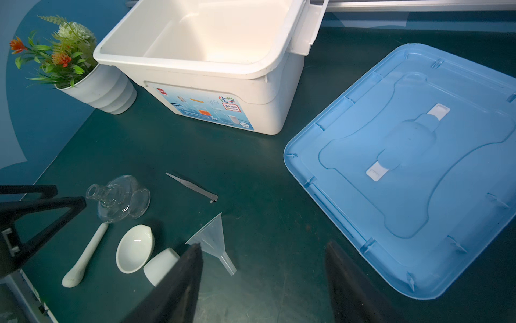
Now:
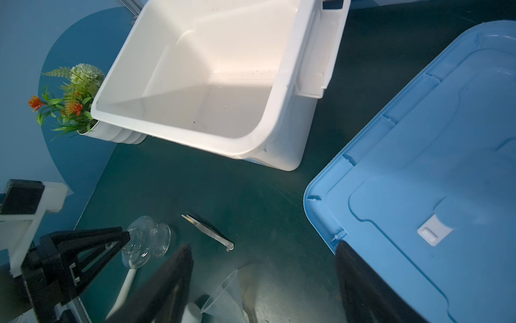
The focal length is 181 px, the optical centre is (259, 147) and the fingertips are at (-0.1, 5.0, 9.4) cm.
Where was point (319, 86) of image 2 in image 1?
[306, 48]
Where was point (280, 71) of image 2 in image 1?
[283, 26]
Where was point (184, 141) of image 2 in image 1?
[190, 71]
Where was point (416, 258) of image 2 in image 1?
[364, 191]
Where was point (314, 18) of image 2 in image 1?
[305, 4]
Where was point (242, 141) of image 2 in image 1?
[252, 65]
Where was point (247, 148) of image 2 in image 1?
[258, 67]
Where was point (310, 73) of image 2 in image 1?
[300, 40]
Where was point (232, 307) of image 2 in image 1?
[214, 247]
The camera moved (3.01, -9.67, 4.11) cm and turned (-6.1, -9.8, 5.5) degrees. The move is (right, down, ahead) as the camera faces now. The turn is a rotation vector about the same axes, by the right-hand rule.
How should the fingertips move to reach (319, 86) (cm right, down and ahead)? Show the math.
Same point in image 1: (306, 48)
Lens distortion: small, but non-square pixels can throw off triangulation
Estimated depth ≈ 15.2 cm
Right of the camera ≈ 5.0 cm
Down from the camera ≈ -4.8 cm
From the fingertips = (right, down, depth) − fingertips = (5.0, -4.8, 15.2) − (-0.1, 5.0, 9.4) = (5.1, -9.8, 5.8) cm
If I closed now, would that point be between the fingertips? no
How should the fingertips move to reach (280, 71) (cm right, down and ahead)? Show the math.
Same point in image 1: (283, 26)
Lens distortion: small, but non-square pixels can throw off triangulation
Estimated depth ≈ 14.0 cm
Right of the camera ≈ 1.6 cm
Down from the camera ≈ -5.5 cm
From the fingertips = (right, down, depth) − fingertips = (1.6, -5.5, 14.0) − (-0.1, 5.0, 9.4) = (1.7, -10.5, 4.6) cm
If I closed now, would that point be between the fingertips? no
